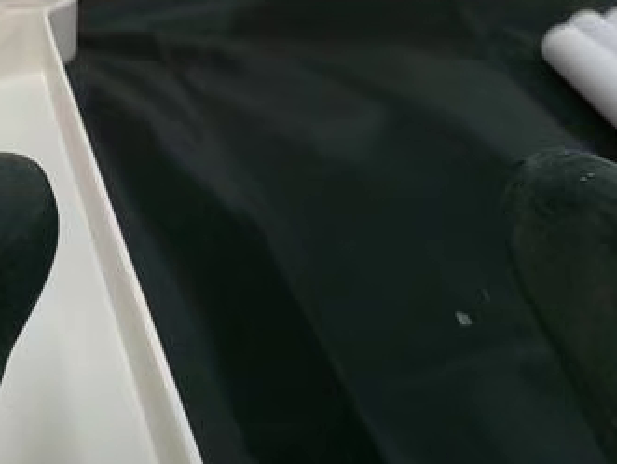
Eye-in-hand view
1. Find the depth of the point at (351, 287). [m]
0.257 meters
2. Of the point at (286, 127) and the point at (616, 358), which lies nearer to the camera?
the point at (616, 358)
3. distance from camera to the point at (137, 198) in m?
0.288 meters
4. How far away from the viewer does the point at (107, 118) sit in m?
0.338 meters
